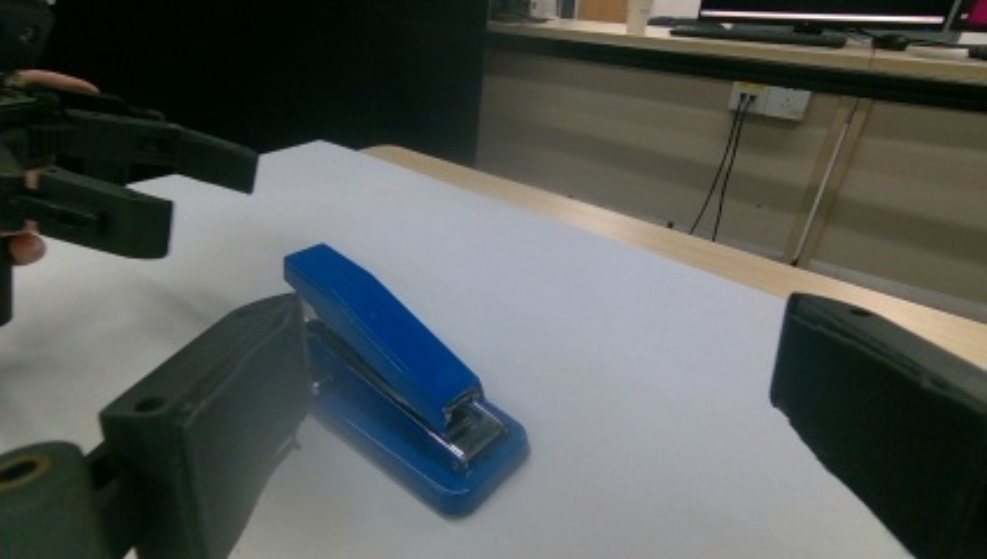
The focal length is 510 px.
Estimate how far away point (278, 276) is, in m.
0.335
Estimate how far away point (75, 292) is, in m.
0.311
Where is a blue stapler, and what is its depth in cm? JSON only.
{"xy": [401, 401], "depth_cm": 20.6}
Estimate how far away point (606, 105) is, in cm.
147.5
